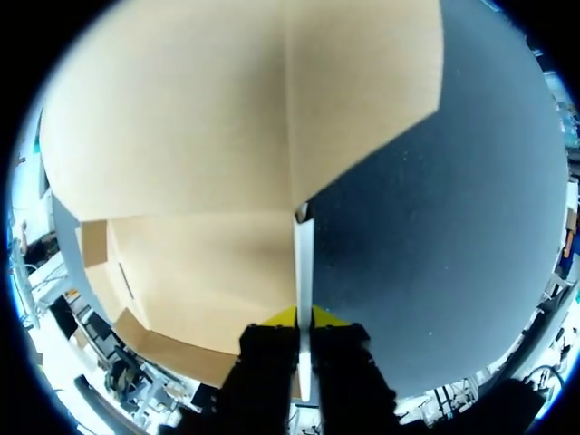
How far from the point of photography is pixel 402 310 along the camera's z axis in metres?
0.12

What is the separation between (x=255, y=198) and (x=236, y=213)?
14mm

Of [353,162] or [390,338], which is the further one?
[390,338]

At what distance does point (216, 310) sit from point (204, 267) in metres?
0.04

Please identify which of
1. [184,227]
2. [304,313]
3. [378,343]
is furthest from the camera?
[378,343]

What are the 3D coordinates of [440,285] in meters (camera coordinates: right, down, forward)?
(0.100, 0.038, 0.108)

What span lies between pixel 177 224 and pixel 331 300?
113 millimetres

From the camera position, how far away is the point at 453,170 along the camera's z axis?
0.281ft

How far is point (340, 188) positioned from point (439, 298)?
114mm

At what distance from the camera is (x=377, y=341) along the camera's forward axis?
0.13m

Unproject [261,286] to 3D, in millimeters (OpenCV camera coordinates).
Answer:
(-26, 33, 112)

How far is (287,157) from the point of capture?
91mm

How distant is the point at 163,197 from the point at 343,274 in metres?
0.13

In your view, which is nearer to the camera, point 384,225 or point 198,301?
point 384,225

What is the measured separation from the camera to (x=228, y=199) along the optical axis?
99 millimetres

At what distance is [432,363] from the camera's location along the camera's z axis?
13.7 cm

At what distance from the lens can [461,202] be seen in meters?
0.09

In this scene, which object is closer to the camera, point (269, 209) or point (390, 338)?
point (269, 209)

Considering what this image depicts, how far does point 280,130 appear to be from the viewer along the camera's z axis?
3.42 inches

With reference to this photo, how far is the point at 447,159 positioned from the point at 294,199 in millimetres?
96

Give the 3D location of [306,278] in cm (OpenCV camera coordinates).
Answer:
(0.1, 1.9, 7.8)

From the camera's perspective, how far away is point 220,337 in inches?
5.11

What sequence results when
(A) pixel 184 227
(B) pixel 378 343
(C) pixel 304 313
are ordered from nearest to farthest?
(C) pixel 304 313 → (A) pixel 184 227 → (B) pixel 378 343
